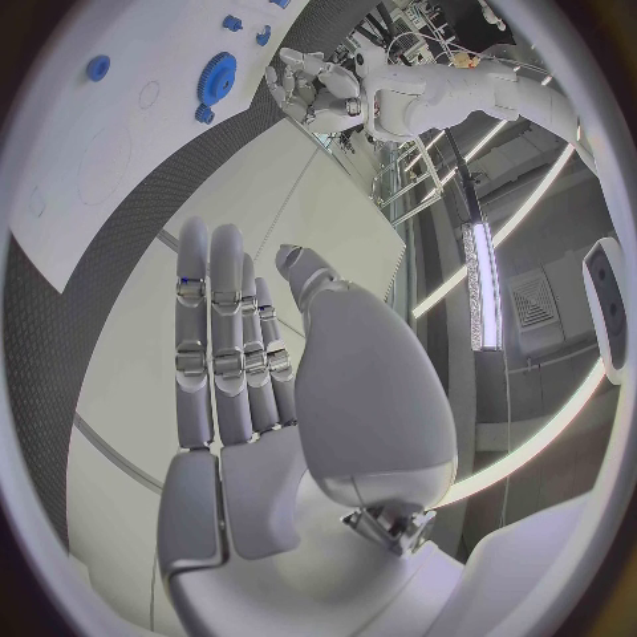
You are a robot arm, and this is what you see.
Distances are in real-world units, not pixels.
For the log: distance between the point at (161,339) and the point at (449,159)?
458.1 cm or so.
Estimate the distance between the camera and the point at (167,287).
It's 86.6 cm away.
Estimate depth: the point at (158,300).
Approximately 85.4 cm.
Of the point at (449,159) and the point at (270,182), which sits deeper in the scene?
It would be the point at (449,159).
